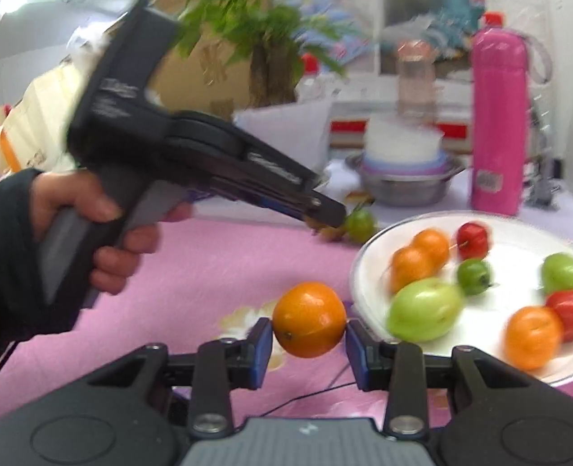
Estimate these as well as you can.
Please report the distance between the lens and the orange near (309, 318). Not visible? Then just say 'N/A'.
Depth: 5.2 inches.

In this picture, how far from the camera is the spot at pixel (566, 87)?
I'd say 13.5 inches.

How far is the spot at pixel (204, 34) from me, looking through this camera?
It's 26.3 inches away.

